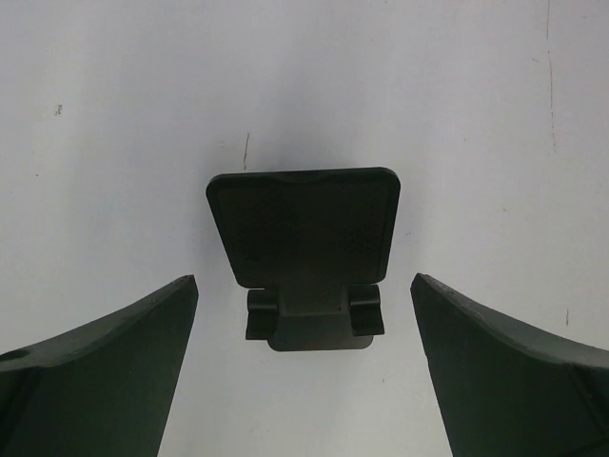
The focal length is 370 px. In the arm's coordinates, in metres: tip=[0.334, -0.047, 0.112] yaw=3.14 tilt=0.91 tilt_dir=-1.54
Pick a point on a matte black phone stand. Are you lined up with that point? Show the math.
Matte black phone stand: at (305, 235)
Spot straight below the gripper: (305, 272)
Error right in the image: about 0.001 m
Error up in the image: about 0.016 m
Image right, in the arm's axes = (cos(yaw), sin(yaw)) = (cos(3.14), sin(3.14)) = (-1.000, 0.002)
Image up, in the arm's axes = (-sin(yaw), cos(yaw)) = (-0.002, -1.000)
Move = error right * image right + error up * image up = 0.001 * (-1.000, 0.002) + 0.016 * (-0.002, -1.000) = (-0.001, -0.016) m
New position = tip + move = (0.334, -0.047) + (-0.001, -0.016) = (0.333, -0.063) m
Distance to move = sqrt((-0.001)^2 + (-0.016)^2) = 0.016 m
Lined up (within 0.02 m)? 0.016 < 0.02, so yes
